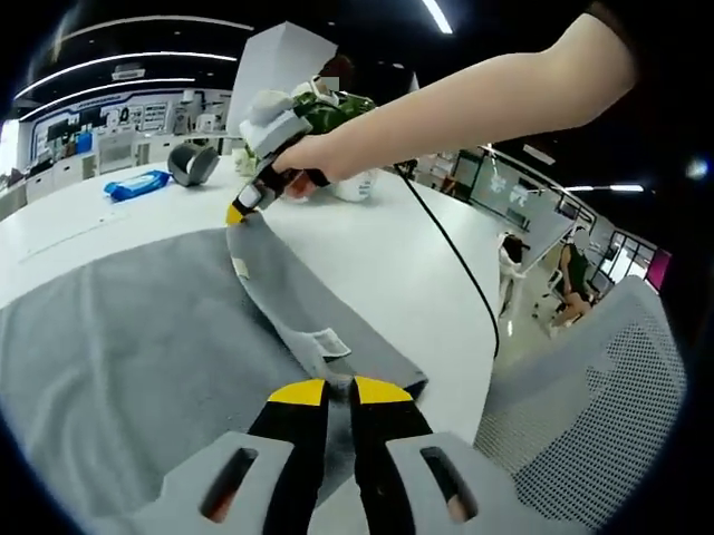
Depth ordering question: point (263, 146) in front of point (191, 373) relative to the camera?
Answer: no
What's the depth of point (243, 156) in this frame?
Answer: 57.4cm, roughly.
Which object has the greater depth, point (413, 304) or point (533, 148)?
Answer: That would be point (533, 148).
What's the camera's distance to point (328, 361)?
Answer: 17.4cm.
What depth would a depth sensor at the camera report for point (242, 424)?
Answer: 11.6cm.
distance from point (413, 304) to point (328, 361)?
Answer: It comes to 14.6cm.
